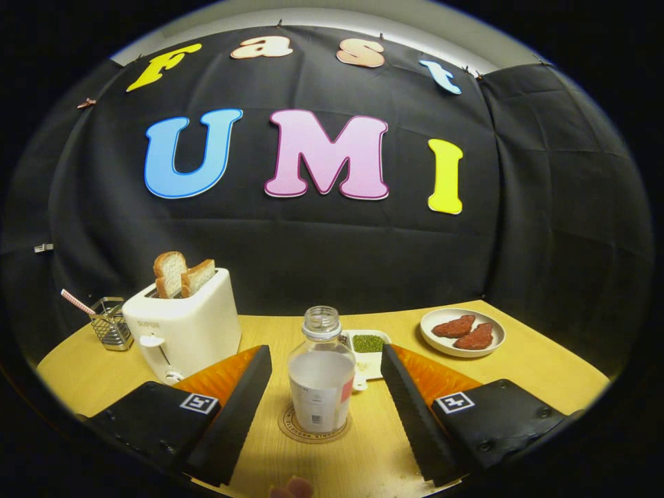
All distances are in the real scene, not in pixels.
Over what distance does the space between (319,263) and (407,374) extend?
49.9 cm

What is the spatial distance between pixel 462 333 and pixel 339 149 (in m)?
0.59

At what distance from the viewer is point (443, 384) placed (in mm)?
81

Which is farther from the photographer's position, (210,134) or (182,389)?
(210,134)

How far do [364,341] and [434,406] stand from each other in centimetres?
33.5

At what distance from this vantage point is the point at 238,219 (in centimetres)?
52.5

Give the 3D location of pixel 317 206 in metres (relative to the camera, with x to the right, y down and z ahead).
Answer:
(-0.036, -0.125, 0.570)

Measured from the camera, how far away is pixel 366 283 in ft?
2.08

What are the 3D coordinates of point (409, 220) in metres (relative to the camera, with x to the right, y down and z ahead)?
(0.232, -0.097, 0.645)

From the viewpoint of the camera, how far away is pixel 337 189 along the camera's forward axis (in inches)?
22.74

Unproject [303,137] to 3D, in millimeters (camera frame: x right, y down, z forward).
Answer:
(-74, -344, 537)

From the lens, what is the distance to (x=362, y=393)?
24.1 cm

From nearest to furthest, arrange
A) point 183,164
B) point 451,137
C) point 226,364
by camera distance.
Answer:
1. point 226,364
2. point 183,164
3. point 451,137

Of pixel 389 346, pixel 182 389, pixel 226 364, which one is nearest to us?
pixel 182 389

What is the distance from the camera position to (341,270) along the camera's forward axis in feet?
1.99

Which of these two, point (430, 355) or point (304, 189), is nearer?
point (430, 355)

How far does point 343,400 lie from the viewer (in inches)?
5.95

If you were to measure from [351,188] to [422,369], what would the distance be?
1.801 ft

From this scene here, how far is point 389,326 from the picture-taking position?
44.6 centimetres

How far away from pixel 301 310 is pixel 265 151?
49.9 centimetres

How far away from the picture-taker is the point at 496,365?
26.6 cm

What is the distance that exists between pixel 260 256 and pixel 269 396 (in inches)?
15.51

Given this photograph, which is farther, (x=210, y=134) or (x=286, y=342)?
(x=210, y=134)
